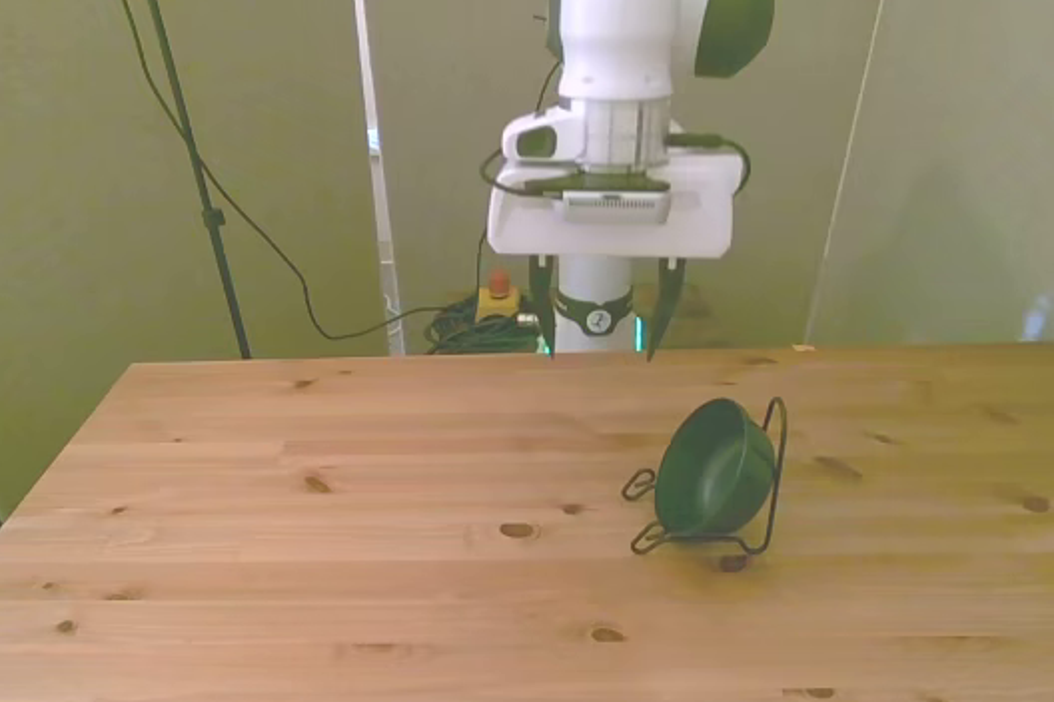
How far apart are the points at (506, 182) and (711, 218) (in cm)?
16.6
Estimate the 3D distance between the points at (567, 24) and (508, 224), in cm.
15.4
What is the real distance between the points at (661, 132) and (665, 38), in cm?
6.4
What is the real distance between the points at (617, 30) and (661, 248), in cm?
17.1
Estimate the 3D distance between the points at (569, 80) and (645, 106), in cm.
6.1
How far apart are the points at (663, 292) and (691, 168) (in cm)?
10.5
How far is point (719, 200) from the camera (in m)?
0.62
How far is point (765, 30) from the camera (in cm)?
62.3
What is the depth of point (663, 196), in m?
0.62
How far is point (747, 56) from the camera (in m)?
0.63
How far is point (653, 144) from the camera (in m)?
0.59
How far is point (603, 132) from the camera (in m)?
0.58
